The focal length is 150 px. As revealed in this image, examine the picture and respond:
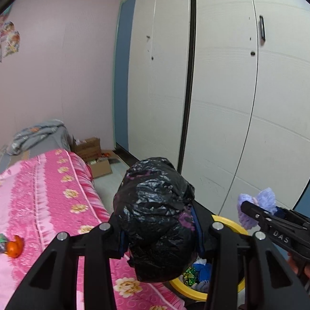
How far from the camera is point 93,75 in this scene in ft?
4.464

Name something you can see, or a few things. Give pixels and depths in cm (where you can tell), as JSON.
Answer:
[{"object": "yellow-rimmed bin", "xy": [229, 224]}, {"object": "crumpled black bag", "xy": [158, 219], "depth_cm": 7.5}]

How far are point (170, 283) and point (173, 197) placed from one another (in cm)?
29.5

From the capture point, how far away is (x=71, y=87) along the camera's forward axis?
1274 mm

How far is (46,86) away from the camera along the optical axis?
1.091 metres

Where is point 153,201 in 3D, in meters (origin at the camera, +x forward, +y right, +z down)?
(0.080, -0.001, 0.026)

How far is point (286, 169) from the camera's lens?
0.428 metres

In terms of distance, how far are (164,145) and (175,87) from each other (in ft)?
1.406

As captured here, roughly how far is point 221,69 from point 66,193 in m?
0.828

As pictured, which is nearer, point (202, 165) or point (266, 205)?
point (266, 205)

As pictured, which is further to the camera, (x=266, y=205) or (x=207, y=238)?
(x=266, y=205)

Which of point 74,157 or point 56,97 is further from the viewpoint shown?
point 56,97

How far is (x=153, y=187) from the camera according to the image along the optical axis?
0.279 ft

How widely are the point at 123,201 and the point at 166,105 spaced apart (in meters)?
0.941

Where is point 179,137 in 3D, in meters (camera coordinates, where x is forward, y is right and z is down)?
(0.926, 0.156, -0.113)

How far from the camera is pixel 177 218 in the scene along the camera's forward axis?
78 mm

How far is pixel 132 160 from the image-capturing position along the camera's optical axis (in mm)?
1565

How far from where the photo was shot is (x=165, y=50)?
31.37 inches
